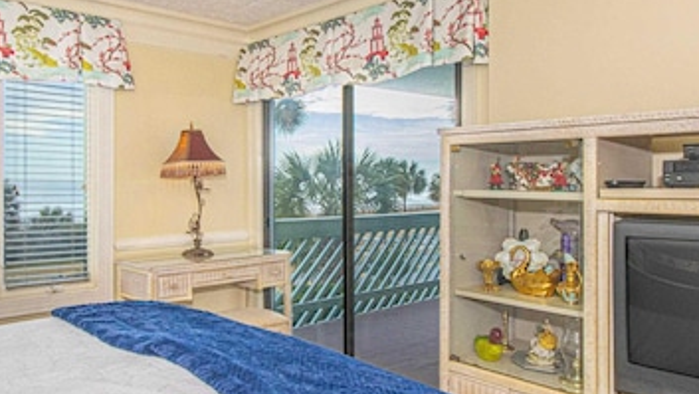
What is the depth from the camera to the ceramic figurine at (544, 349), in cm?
253.9
